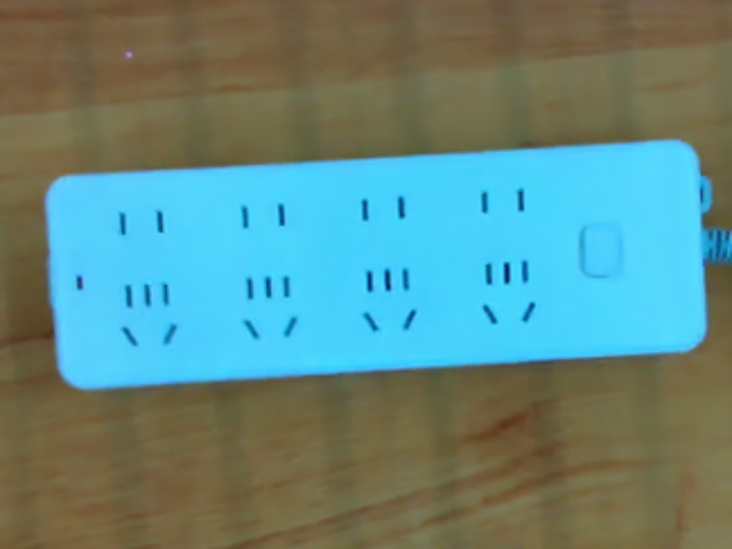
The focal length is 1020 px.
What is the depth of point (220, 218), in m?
0.35
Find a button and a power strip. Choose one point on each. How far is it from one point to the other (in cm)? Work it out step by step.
Button: at (599, 258), depth ≈ 35.3 cm
Power strip: at (480, 258), depth ≈ 35.3 cm
Difference across the image ≈ 4.2 cm
Depth difference = 35.3 - 35.3 = 0.0 cm
Distance = sqrt(difference across the image^2 + depth difference^2) = sqrt(4.2^2 + 0.0^2) = 4.2 cm
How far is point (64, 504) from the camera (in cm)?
38.3
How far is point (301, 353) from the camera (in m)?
0.35
